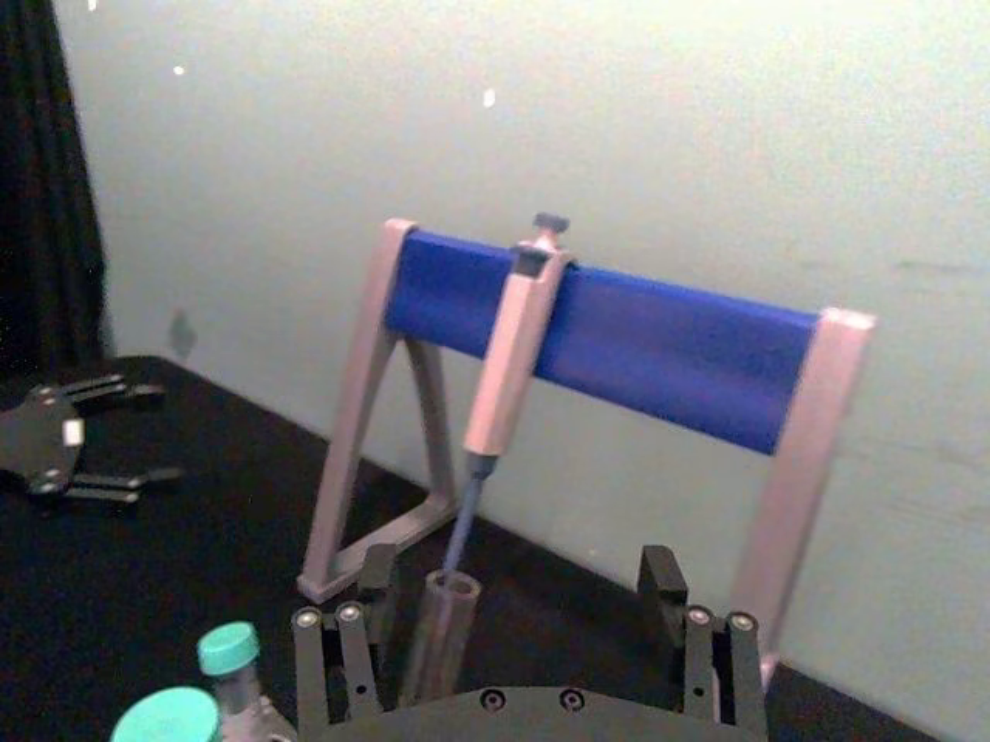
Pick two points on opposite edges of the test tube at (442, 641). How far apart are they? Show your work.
True size ≈ 1.7 cm
Endpoints: (414, 635), (464, 646)
Apparent size = sqrt((464 - 414)^2 + (646 - 635)^2) = 51 px
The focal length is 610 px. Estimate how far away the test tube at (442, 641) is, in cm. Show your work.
Distance = focal length * true size / apparent size = 610 * 1.7 / 51 = 20.3 cm
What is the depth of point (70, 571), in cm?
44.9
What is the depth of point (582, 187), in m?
0.437
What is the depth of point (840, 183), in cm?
34.5
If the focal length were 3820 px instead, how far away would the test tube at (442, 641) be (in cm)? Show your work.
Distance = focal length * true size / apparent size = 3820 * 1.7 / 51 = 127.3 cm
